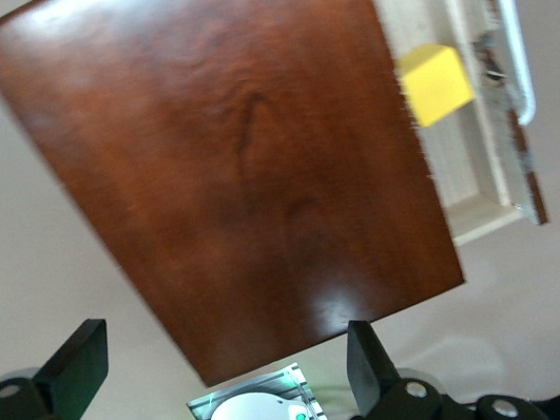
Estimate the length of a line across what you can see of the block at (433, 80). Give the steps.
True size ≈ 6.5 cm
Opposite edges: (419, 46), (447, 114)
Apparent size = √((447 - 419)² + (114 - 46)²) = 74 px
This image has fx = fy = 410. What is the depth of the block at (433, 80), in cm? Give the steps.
Distance = focal length × true size / apparent size = 410 × 6.5 / 74 = 36.0 cm
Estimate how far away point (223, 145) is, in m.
0.296
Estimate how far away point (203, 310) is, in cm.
34.7
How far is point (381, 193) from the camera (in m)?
0.318
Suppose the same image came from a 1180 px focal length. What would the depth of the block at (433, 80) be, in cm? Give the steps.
Distance = focal length × true size / apparent size = 1180 × 6.5 / 74 = 103.6 cm
